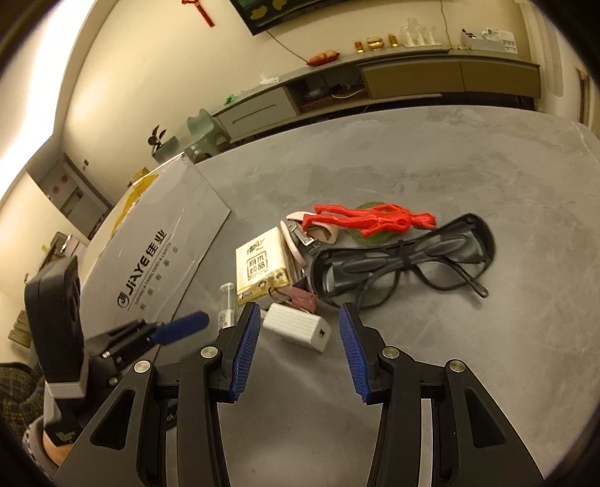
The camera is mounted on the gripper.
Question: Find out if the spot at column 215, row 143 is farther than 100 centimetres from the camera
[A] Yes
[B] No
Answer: A

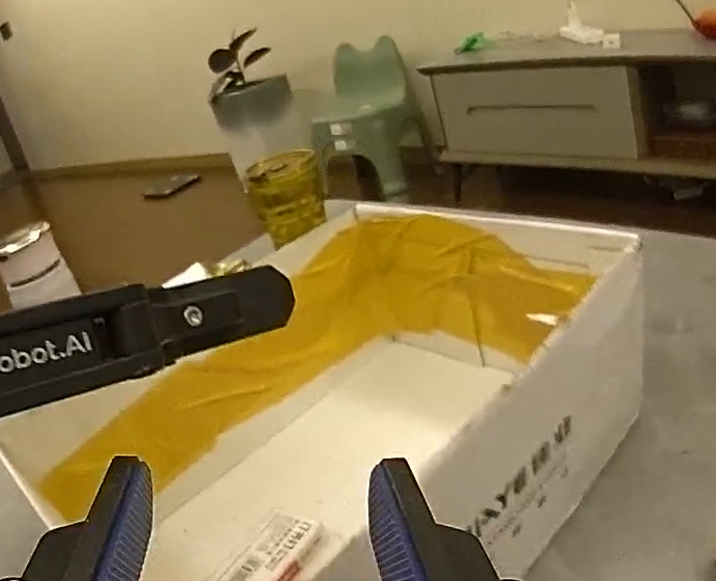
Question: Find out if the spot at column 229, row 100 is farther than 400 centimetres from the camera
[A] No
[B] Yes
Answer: A

